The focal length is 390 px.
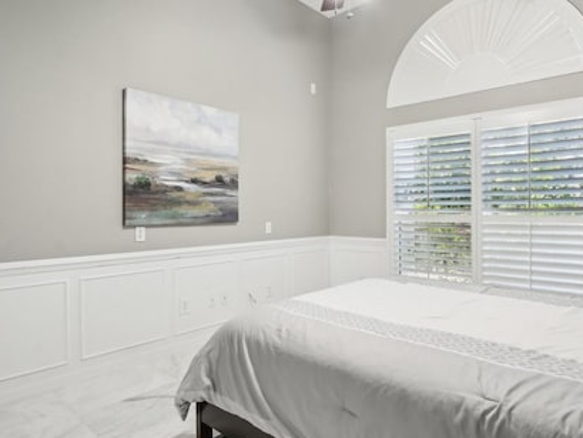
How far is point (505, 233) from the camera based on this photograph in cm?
314

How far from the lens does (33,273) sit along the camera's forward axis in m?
2.62

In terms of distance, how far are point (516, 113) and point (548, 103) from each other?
23cm

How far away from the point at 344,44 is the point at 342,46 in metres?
0.03

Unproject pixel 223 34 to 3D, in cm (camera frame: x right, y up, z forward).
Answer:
(-60, 167, 359)

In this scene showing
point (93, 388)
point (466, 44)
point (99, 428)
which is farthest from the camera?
point (466, 44)

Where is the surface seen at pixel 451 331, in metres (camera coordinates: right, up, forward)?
(0.67, -0.47, 1.57)

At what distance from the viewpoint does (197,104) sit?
3.39 m

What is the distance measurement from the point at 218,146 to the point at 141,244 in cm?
106

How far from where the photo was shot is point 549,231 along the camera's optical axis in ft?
9.50

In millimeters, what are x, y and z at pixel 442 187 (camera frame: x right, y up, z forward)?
(1437, 297, 3545)

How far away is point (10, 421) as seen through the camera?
91.1 inches

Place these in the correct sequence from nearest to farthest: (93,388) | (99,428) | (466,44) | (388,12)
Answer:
(99,428)
(93,388)
(466,44)
(388,12)

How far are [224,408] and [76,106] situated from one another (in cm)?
220

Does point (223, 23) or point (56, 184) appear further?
point (223, 23)

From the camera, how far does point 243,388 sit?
1.71m

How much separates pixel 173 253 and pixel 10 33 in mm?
1741

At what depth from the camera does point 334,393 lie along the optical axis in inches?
53.5

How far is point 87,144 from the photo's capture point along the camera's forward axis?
111 inches

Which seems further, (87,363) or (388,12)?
(388,12)

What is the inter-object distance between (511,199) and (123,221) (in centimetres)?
306

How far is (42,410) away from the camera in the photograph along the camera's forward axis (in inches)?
95.6

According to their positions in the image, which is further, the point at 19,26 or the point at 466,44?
the point at 466,44
